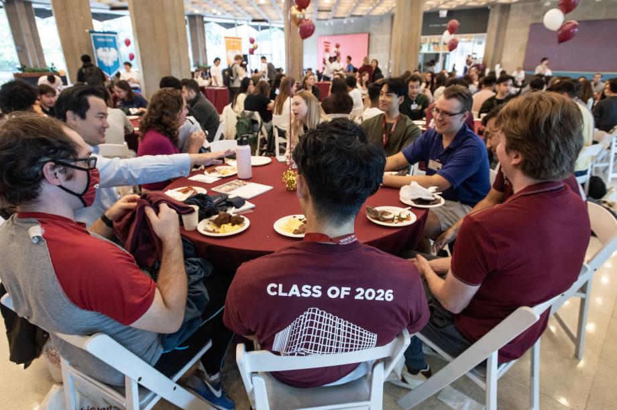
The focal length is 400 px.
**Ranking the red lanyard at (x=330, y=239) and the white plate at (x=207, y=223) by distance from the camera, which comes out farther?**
The white plate

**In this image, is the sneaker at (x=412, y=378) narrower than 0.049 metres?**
No

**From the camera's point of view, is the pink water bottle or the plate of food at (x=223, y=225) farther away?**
The pink water bottle

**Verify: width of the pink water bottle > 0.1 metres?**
No

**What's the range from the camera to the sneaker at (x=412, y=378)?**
1.82 metres

